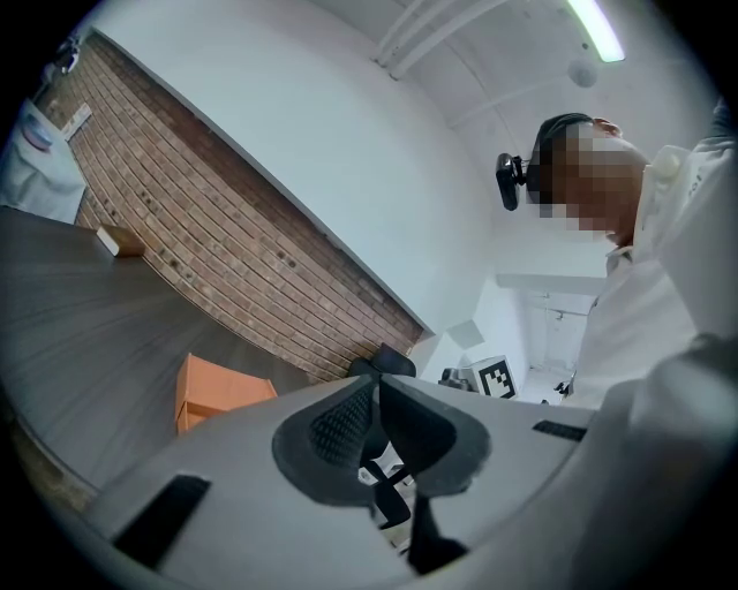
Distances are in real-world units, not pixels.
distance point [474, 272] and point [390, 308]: ~776 millimetres
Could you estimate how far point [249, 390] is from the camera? ~364 millimetres
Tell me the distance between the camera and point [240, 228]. ~679 millimetres
